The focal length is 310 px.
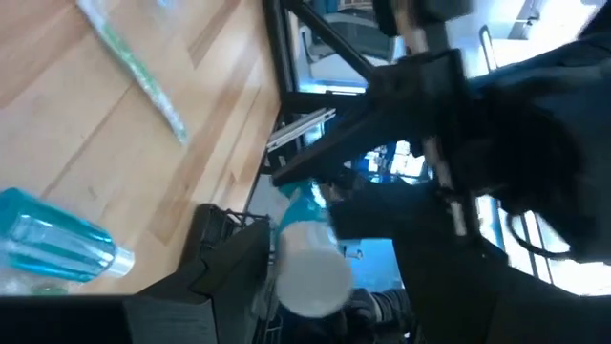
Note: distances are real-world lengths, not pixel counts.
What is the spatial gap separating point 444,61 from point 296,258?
98 millimetres

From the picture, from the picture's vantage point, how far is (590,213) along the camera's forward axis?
0.312 feet

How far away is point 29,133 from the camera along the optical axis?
16.4 centimetres

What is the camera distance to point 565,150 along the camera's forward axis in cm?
10.3

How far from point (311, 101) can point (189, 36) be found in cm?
33.2

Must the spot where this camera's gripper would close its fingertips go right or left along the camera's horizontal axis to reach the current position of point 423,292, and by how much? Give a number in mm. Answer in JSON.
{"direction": "right", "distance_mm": 22}

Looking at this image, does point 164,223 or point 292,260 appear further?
point 164,223

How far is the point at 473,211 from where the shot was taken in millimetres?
153

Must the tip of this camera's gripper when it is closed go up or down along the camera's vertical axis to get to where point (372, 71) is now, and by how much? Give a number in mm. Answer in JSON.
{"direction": "up", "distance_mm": 70}

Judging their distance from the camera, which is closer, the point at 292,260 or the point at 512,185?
the point at 292,260

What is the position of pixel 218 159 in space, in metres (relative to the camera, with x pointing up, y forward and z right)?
(0.020, 0.380, -0.110)

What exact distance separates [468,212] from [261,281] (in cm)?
11.3

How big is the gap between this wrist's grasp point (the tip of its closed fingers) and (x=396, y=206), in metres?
0.06

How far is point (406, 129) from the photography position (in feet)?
0.43

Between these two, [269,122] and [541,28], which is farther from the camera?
[541,28]

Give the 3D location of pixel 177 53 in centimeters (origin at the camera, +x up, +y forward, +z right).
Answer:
(11.0, 27.9, -11.8)

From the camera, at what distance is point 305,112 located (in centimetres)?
60.9

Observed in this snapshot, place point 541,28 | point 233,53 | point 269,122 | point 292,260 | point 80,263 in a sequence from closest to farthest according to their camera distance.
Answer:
point 292,260
point 80,263
point 233,53
point 269,122
point 541,28

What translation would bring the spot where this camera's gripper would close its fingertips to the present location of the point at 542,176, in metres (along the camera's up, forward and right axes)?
(0.019, 0.010, 0.082)

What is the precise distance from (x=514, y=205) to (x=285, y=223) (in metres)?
0.11

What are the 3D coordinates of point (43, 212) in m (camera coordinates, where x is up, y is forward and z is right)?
(-0.019, 0.159, -0.137)

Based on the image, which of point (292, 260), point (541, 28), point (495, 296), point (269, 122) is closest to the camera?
point (495, 296)

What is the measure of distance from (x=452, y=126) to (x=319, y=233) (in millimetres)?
84

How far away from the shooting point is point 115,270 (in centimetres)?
20.7

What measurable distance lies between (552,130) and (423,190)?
0.07 meters

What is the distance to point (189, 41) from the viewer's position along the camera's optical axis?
29.5 centimetres

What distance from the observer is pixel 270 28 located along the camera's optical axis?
1.619ft
